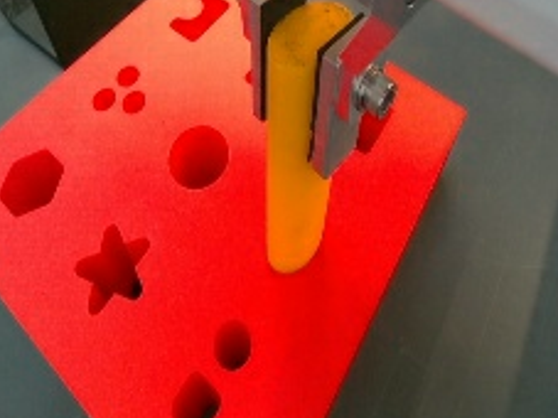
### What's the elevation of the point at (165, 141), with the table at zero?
About 1.9in

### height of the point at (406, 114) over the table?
About 1.9in

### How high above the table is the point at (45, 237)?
About 1.9in

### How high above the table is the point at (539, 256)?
About 0.0in

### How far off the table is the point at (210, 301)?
About 1.9in

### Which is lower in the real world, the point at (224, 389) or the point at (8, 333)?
The point at (8, 333)

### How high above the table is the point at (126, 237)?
About 1.9in

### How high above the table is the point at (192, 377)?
About 1.8in

